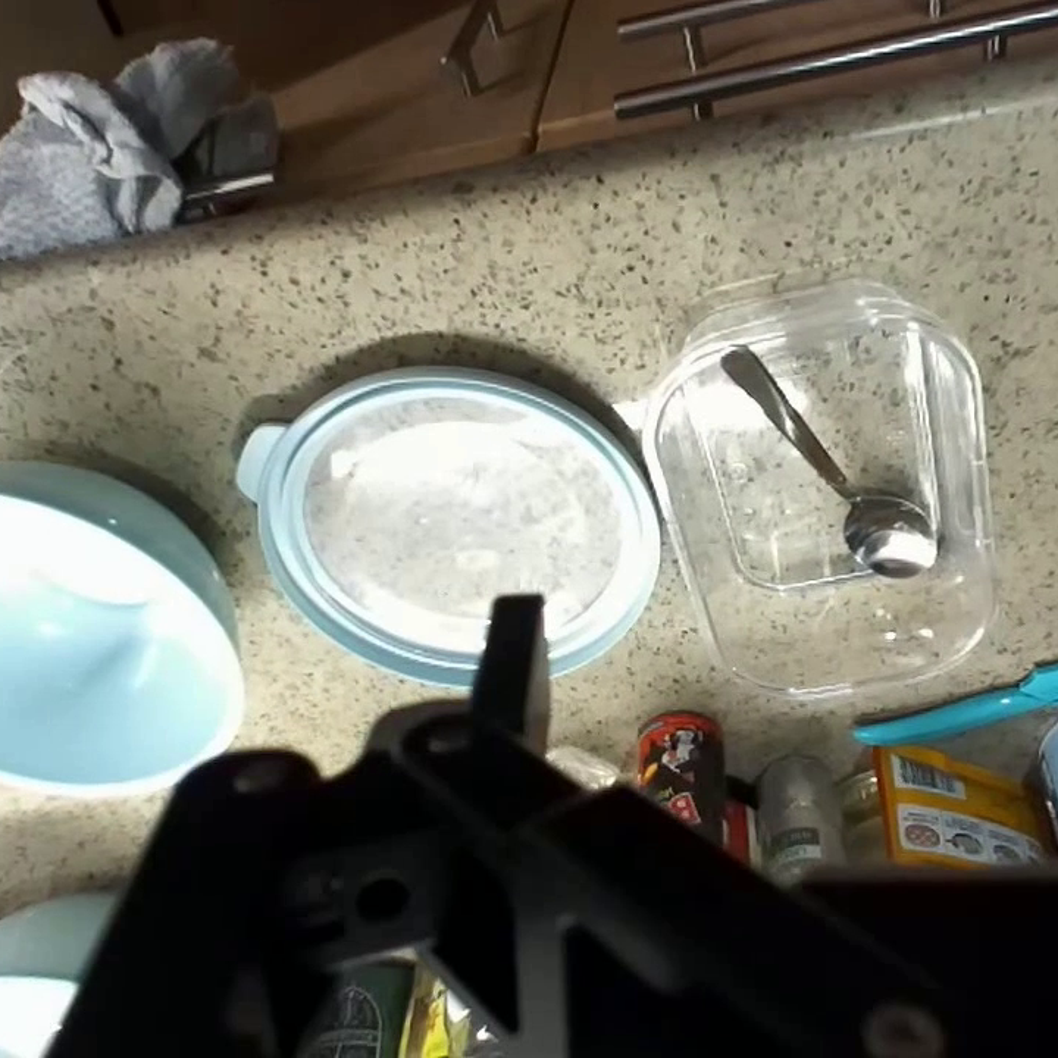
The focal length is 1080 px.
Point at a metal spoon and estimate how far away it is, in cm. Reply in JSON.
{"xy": [792, 419], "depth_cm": 41.4}
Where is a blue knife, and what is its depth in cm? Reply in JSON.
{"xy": [991, 710], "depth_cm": 58.4}
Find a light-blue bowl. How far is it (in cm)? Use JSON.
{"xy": [22, 634], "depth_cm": 52.0}
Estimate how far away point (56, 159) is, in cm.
50.2
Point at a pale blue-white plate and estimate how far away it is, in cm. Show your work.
Location: (462, 506)
Opposite edges: (264, 549), (653, 500)
Size in pixels = √((653 - 264)² + (549 - 500)²) = 392 px
True size ≈ 18.5 cm
Distance from the camera = focal length × true size / size in pixels = 1080 × 18.5 / 392 = 51.0 cm
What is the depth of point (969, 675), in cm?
57.6
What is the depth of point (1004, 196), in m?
0.415
